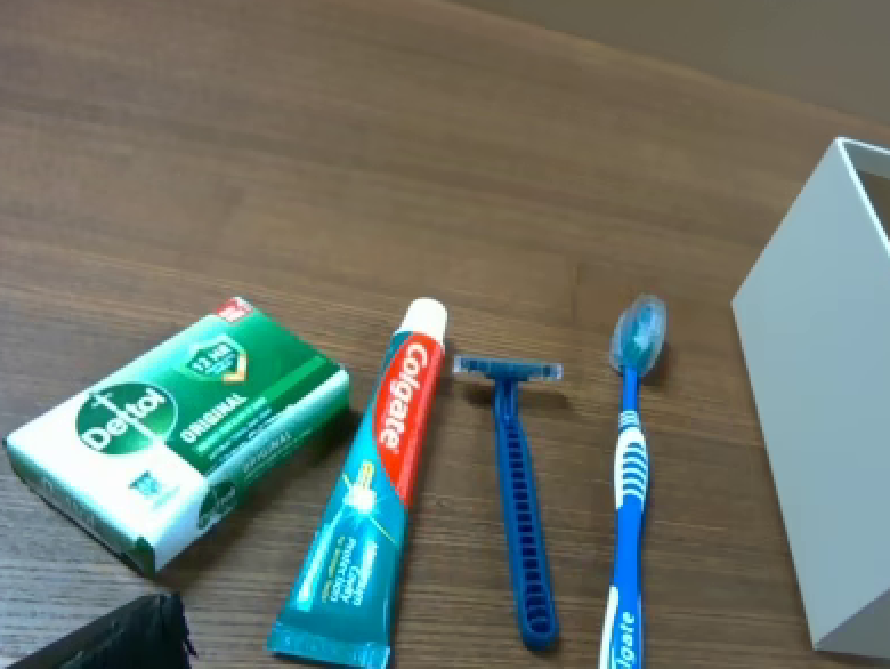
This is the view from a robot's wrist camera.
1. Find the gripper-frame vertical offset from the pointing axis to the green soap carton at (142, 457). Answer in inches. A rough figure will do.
It's 2 in down in the gripper's frame.
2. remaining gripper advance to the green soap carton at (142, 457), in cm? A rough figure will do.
The green soap carton at (142, 457): 11 cm.
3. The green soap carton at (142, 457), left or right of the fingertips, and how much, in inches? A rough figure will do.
From here, 5 in to the left.
